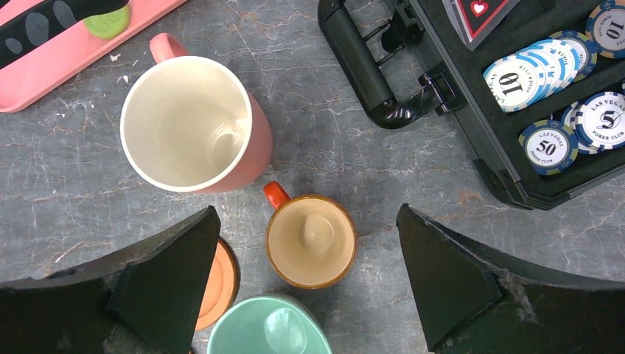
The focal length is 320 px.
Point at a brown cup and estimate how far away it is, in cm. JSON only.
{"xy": [311, 230], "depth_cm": 27.3}
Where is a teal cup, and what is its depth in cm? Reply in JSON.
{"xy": [267, 326], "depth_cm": 27.1}
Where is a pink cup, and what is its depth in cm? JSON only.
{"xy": [196, 133], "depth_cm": 26.2}
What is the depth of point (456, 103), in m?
0.228
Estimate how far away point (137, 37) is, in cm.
30.7
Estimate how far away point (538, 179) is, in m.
0.215
